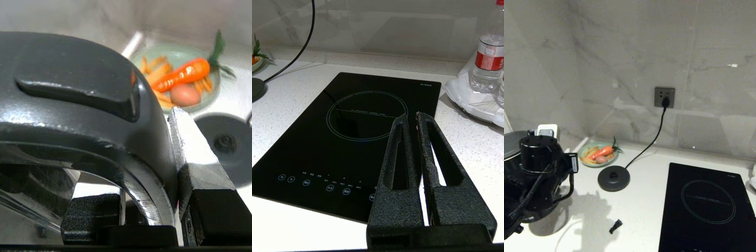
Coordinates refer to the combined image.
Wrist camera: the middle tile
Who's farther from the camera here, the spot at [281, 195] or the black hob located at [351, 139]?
the black hob located at [351, 139]
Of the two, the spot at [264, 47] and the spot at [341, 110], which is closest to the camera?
the spot at [341, 110]
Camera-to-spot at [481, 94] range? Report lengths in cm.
50.2 cm
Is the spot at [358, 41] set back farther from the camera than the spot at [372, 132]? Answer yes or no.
yes
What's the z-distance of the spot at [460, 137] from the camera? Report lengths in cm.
45.8 cm
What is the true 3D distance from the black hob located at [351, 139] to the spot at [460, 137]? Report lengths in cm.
22.6 cm
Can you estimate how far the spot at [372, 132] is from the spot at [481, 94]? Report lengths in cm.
26.6 cm
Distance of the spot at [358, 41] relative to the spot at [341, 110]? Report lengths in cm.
26.5 cm
